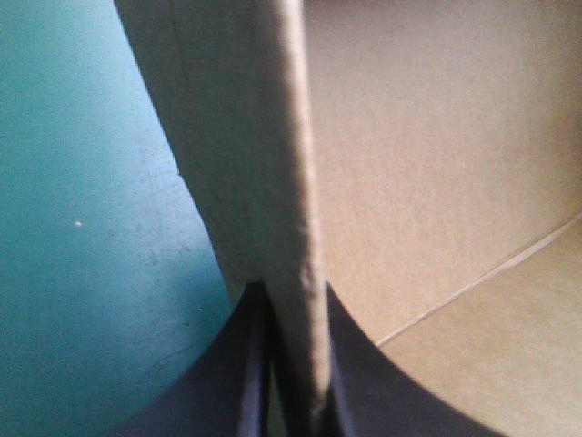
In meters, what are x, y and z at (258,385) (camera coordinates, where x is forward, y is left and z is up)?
(0.072, 0.005, -0.030)

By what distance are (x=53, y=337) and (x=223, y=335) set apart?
0.23 meters

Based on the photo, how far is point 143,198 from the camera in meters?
0.32

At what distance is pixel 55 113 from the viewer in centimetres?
32.2

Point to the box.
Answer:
[274,164]

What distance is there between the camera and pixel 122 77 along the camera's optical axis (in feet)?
1.13

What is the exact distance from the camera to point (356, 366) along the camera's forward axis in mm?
77

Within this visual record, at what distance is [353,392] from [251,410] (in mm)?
16

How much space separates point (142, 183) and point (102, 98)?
0.07 meters

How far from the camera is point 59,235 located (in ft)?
0.97

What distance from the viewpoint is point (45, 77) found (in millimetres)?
329

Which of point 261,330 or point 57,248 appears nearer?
point 261,330

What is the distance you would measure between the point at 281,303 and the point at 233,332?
0.041 ft

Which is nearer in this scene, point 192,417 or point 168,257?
point 192,417

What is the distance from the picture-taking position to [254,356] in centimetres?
8.1

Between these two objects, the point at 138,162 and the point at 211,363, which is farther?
the point at 138,162

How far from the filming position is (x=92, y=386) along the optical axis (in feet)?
0.89

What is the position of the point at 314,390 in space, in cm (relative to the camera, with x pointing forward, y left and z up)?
(8.8, -0.5, -3.8)
